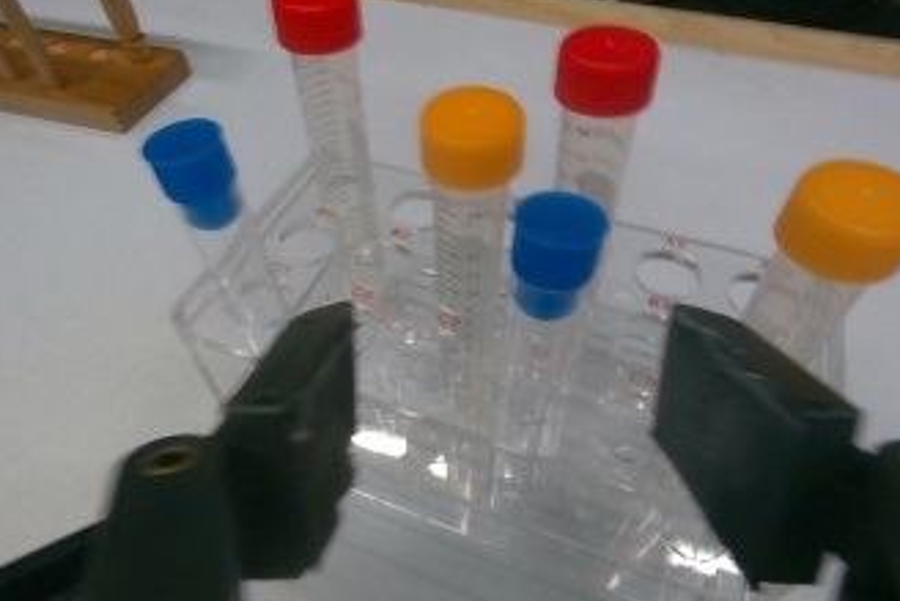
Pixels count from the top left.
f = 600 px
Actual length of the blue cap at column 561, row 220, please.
~2.2 cm
